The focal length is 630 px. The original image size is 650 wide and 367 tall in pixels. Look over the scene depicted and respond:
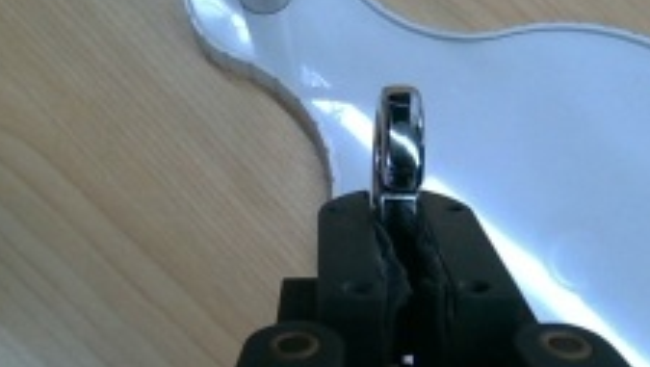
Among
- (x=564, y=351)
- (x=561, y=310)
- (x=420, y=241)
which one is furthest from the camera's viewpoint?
(x=561, y=310)

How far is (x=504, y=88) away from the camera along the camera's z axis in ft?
0.734

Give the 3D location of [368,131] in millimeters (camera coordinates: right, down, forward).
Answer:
(15, -18, 219)

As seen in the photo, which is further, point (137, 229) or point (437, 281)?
point (137, 229)

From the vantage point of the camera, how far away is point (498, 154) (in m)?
0.219

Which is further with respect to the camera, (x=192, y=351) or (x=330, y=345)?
(x=192, y=351)

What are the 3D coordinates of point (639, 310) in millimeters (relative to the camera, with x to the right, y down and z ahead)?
(107, 43, 208)

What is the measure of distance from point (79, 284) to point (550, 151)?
17.2 centimetres

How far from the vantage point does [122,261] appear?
0.223 meters

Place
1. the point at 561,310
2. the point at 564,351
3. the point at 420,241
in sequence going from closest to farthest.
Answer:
the point at 564,351 → the point at 420,241 → the point at 561,310

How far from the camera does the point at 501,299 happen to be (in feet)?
0.250

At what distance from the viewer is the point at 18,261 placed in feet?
0.733

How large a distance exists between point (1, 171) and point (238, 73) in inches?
3.65

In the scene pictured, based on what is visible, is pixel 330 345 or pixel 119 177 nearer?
pixel 330 345

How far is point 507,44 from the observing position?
22.6 centimetres

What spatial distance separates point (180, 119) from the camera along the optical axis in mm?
232

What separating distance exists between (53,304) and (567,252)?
180mm

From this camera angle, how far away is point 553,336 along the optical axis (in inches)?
2.86

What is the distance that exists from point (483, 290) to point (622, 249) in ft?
0.514

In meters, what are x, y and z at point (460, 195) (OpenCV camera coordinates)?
(0.047, 0.004, 0.217)

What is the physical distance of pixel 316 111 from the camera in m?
0.220

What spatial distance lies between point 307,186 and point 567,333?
15.9cm
